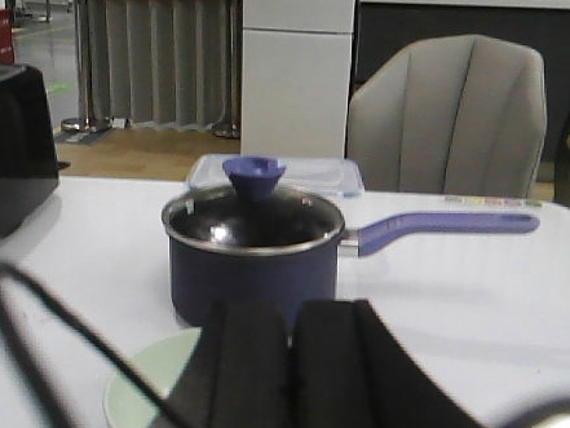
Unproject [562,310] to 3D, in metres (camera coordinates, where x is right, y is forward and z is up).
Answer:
(0.275, 0.644, -0.095)

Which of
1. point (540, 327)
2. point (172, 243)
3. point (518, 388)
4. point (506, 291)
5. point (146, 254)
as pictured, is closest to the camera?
point (518, 388)

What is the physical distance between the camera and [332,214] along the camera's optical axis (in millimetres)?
604

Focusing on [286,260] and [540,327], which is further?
[540,327]

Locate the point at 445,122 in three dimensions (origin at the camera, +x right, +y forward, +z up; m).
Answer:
(0.411, 1.629, 0.236)

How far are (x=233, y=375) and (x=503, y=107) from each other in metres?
1.528

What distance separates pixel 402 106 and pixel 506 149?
11.45 inches

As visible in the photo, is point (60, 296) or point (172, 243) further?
point (60, 296)

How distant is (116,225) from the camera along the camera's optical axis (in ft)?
2.599

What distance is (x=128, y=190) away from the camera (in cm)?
90.7

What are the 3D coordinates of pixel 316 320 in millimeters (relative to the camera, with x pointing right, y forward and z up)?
(5, 111, -18)

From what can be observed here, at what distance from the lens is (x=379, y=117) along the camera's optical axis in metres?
1.618

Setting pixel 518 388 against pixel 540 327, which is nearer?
pixel 518 388

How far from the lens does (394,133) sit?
164.6 centimetres

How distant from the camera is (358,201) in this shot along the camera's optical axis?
71.3 centimetres

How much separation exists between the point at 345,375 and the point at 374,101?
1.556 meters

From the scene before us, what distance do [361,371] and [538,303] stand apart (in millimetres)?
614

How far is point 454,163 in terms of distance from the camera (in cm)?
163.3

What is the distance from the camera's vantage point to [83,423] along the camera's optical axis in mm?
468

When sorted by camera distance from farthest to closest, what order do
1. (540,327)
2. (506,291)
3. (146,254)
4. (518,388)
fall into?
1. (146,254)
2. (506,291)
3. (540,327)
4. (518,388)

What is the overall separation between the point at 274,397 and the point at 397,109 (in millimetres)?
1599

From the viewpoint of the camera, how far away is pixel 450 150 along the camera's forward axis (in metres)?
1.644

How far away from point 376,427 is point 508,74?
1.546 meters
